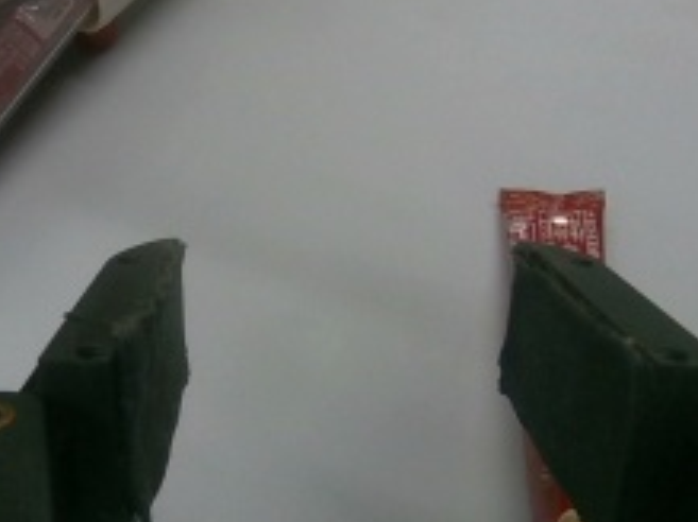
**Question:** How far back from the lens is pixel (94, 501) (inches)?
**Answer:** 2.8

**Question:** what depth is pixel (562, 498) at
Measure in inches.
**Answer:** 5.1

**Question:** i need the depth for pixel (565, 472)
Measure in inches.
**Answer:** 3.4

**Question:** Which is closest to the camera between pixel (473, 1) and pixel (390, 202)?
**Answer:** pixel (390, 202)

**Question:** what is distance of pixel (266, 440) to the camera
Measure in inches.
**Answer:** 5.8

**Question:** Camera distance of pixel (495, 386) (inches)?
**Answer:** 6.3

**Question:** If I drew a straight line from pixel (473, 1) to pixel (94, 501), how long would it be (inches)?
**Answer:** 9.6

